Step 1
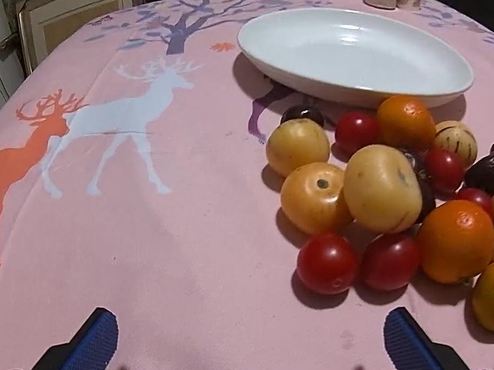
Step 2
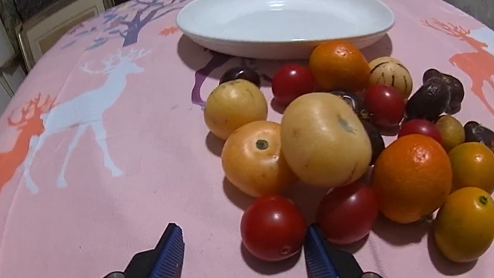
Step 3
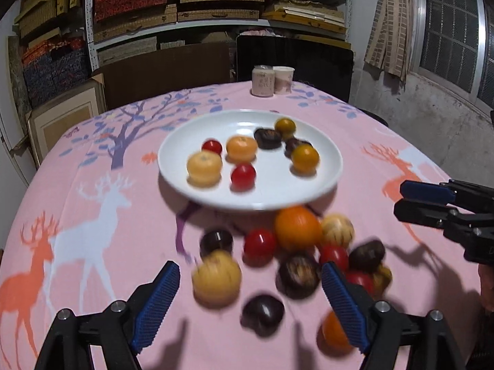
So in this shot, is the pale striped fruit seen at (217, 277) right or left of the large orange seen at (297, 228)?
Left
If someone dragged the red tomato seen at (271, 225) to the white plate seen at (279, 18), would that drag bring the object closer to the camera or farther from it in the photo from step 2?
Farther
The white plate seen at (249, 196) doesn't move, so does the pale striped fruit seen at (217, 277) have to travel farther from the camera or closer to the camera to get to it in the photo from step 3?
Farther
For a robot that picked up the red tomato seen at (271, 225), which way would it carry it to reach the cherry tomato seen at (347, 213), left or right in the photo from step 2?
Right
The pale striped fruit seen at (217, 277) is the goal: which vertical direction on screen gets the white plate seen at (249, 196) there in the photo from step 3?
Down
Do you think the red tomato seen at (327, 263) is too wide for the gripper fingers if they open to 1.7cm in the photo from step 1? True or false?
True
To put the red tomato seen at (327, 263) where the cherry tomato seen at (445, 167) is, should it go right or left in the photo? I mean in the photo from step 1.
Right
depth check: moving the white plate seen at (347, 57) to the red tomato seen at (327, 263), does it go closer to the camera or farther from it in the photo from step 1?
Closer
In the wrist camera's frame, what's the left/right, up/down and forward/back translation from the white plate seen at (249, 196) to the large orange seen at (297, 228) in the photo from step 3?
Right 4.1cm; down 3.1cm; back 6.8cm
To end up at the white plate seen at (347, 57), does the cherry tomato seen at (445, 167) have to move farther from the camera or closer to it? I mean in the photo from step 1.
Farther
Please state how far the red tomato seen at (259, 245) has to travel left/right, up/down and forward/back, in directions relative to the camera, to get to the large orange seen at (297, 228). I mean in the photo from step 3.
Right 3.3cm; up 1.6cm; back 0.4cm
